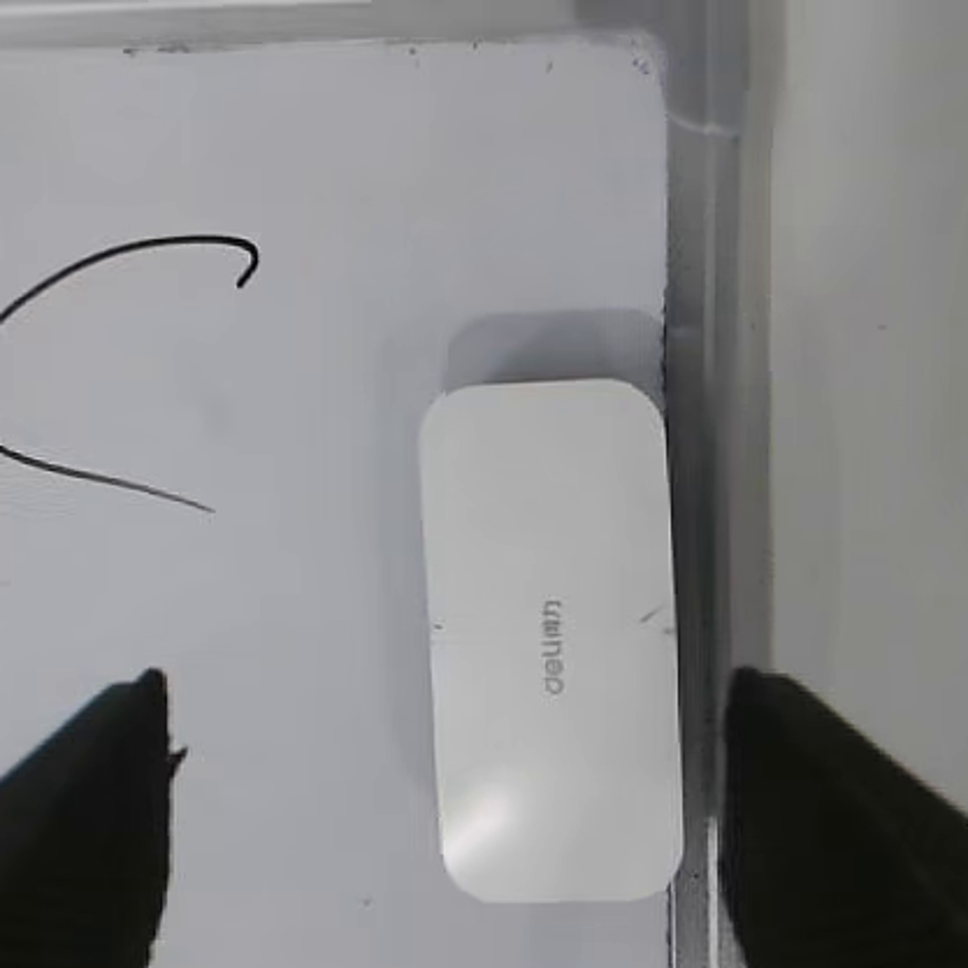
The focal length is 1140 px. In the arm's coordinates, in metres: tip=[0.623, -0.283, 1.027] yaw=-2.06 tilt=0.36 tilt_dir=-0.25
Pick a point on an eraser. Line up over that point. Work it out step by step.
Eraser: at (546, 639)
Going straight down, the gripper lands at: (486, 563)
Error right in the picture ≈ 0.016 m
Error up in the picture ≈ -0.019 m
Picture right, in the arm's axes = (cos(yaw), sin(yaw)) = (cos(-2.06), sin(-2.06)) = (-0.470, -0.883)
Picture up, in the arm's axes = (-sin(yaw), cos(yaw)) = (0.883, -0.470)
Move = error right × picture right + error up × picture up = 0.016 × (-0.470, -0.883) + (-0.019) × (0.883, -0.470) = (-0.024, -0.005) m
Target = tip + move = (0.623, -0.283) + (-0.024, -0.005) = (0.599, -0.288) m
Length of the move = √((-0.024)² + (-0.005)²) = 0.025 m
Lined up to begin with (within 0.02 m)? 0.025 ≥ 0.02, so no
